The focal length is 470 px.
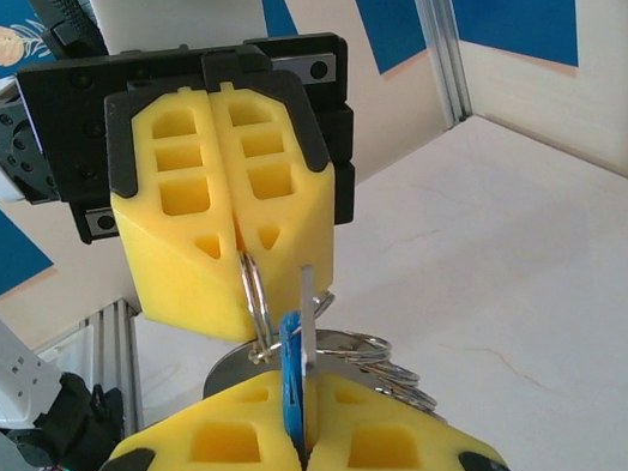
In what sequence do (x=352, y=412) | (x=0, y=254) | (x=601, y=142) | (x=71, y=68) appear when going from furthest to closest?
1. (x=0, y=254)
2. (x=601, y=142)
3. (x=71, y=68)
4. (x=352, y=412)

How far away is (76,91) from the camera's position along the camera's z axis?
5.14 inches

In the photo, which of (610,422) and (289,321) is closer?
(289,321)

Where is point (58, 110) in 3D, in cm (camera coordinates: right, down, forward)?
(-7.4, -3.6, 13.2)

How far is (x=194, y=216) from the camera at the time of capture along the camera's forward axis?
3.81 inches

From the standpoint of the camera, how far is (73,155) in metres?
0.141

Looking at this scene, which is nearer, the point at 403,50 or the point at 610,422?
the point at 610,422

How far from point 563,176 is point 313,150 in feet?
2.137

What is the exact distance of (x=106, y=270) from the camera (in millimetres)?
806

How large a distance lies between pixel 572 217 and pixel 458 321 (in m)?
0.208

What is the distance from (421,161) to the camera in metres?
0.816

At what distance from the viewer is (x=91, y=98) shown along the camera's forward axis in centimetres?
13.3

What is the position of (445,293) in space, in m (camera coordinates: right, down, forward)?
(0.162, 0.071, 0.589)

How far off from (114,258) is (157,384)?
0.256m

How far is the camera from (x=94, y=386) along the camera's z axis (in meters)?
0.667

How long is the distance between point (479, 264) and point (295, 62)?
50.6cm

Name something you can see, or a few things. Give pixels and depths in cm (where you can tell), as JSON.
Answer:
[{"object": "key", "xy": [291, 361], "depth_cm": 7.3}, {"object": "keyring", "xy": [253, 295]}]

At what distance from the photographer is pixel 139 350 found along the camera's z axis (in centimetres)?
72.7
